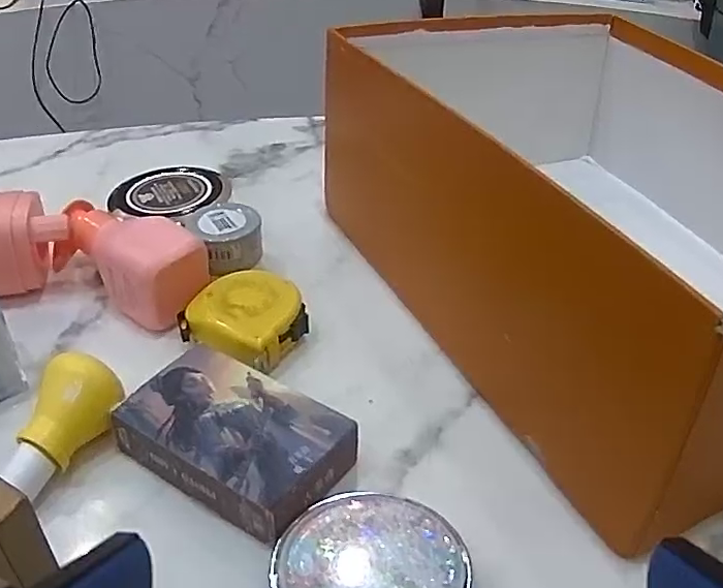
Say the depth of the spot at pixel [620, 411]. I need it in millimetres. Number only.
258
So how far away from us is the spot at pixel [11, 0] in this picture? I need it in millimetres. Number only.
1385
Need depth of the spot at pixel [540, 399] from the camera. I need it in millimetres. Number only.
302
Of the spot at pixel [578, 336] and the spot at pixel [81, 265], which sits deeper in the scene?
spot at pixel [81, 265]
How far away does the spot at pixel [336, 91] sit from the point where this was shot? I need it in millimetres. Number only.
426
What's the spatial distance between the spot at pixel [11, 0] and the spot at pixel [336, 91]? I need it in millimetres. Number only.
1284
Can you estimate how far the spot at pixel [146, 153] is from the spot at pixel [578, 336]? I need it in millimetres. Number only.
390
